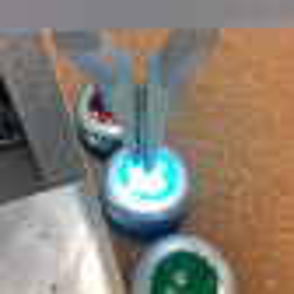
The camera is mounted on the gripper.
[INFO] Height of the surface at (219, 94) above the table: 0mm
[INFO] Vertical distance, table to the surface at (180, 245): 36mm
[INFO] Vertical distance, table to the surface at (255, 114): 0mm
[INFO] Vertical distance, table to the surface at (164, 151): 38mm
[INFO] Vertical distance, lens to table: 279mm
